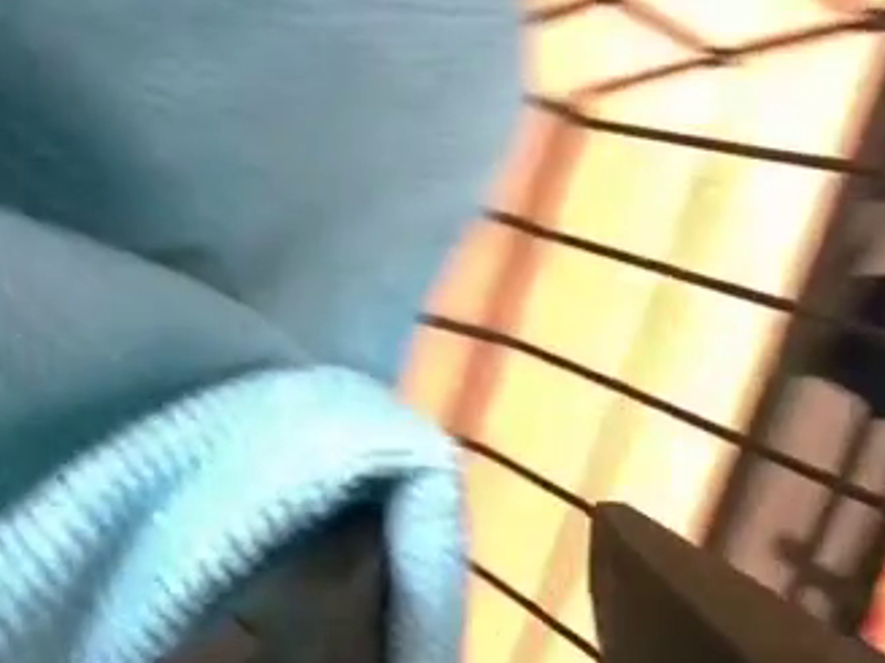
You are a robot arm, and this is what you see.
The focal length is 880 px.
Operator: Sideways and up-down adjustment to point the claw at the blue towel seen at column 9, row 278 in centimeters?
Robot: Go 5.2 centimetres to the left and 3.6 centimetres up.
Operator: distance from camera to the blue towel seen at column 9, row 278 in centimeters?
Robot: It's about 8.9 centimetres away.
